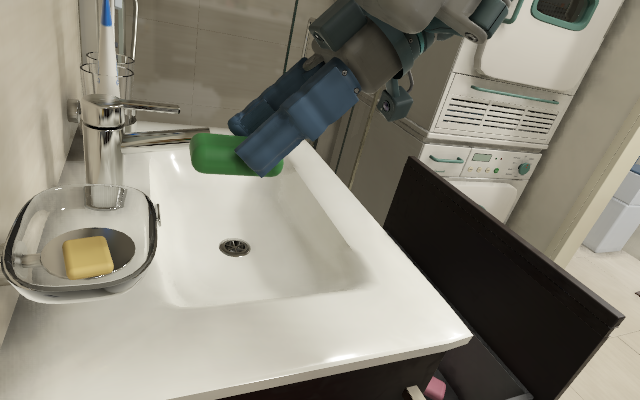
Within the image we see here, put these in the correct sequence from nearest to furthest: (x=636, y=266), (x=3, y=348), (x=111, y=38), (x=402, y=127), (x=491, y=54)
(x=3, y=348) < (x=111, y=38) < (x=491, y=54) < (x=402, y=127) < (x=636, y=266)

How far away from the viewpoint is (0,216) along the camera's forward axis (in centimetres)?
30.9

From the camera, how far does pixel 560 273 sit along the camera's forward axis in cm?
70.1

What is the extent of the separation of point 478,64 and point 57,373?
1.230 meters

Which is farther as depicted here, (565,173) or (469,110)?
(565,173)

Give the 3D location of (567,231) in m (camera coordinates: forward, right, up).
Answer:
(1.466, 0.941, -0.120)

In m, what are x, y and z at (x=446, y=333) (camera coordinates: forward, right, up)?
(0.444, 0.146, -0.154)

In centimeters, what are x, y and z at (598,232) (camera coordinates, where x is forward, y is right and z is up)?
(278.2, 200.9, -23.4)

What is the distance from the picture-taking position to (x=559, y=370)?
70.0cm

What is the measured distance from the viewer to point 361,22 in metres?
0.296

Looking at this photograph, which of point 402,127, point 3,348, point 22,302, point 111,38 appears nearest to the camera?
point 3,348

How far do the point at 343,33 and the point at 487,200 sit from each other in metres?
1.374

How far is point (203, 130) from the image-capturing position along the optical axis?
508 millimetres

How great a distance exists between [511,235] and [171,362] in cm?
69.9

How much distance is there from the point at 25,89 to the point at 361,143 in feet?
3.636

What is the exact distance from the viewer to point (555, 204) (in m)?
1.513

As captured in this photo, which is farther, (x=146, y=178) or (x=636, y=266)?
(x=636, y=266)

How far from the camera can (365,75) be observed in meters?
0.307

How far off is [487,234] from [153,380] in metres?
0.735

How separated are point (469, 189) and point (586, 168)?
0.426 meters

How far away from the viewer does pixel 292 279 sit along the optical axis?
1.955 feet

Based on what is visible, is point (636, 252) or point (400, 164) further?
point (636, 252)

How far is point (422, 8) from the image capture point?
233 millimetres
